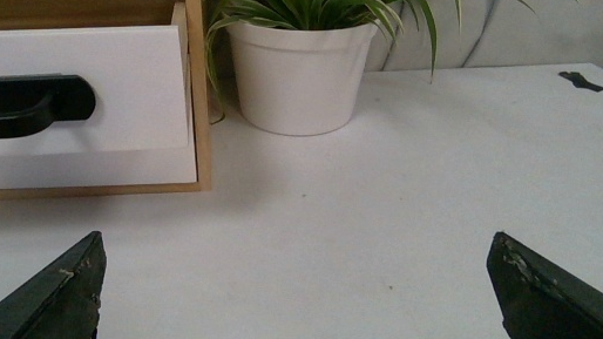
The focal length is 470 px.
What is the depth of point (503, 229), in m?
0.401
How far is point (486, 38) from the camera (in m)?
0.670
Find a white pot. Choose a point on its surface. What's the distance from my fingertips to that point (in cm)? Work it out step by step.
Where the fingertips would meet: pixel (285, 243), depth ≈ 10.0 cm
White pot: pixel (298, 74), depth ≈ 47.9 cm
Forward = object depth − fingertip depth = 47.9 − 10.0 = 37.9 cm
Right of the fingertips ≈ 4.3 cm
Down from the fingertips ≈ -8.8 cm
Straight-line distance = √(forward² + right² + down²) = √(37.9² + 4.3² + (-8.8)²) = 39.1 cm
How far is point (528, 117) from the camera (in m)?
0.572
